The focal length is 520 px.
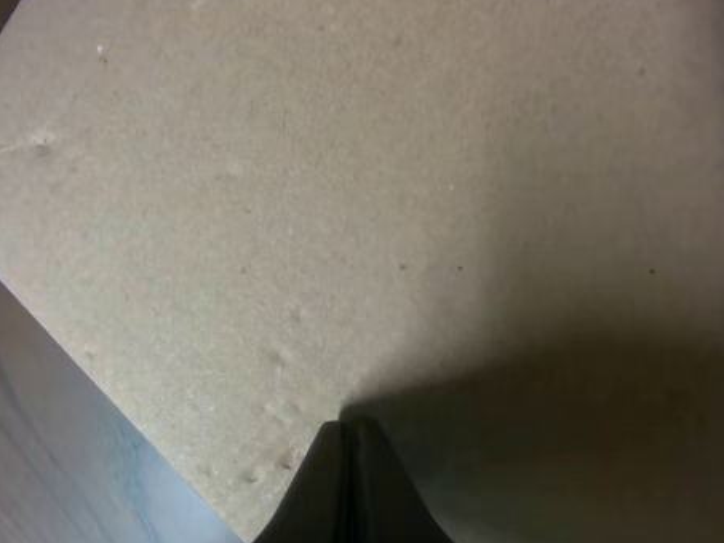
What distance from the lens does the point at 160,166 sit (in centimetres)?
9.6

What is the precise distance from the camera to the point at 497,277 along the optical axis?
84 mm

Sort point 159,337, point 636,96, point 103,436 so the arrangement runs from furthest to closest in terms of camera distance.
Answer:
point 103,436 > point 159,337 > point 636,96

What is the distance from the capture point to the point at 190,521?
0.734 ft

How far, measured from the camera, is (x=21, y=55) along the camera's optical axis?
10.0cm

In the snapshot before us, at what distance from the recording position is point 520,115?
0.081 metres

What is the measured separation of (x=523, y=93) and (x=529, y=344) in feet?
0.129

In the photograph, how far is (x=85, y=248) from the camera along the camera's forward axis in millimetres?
101

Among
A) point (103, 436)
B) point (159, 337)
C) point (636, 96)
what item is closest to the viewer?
point (636, 96)

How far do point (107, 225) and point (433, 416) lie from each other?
0.071 meters

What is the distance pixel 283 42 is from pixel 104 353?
7.0 cm

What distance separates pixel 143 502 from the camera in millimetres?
228

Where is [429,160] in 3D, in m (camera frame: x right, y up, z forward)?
(0.011, 0.018, 0.084)

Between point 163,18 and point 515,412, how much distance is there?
0.093m

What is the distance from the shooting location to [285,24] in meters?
0.088

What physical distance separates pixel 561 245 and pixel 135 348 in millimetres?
81

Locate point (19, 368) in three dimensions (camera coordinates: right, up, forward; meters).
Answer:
(-0.160, -0.045, 0.236)

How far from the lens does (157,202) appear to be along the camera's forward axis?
0.316ft

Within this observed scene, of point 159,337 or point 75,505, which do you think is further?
point 75,505

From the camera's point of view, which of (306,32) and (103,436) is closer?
(306,32)

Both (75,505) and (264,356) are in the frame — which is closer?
(264,356)

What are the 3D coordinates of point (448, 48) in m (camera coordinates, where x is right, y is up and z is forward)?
(0.014, 0.035, 0.082)
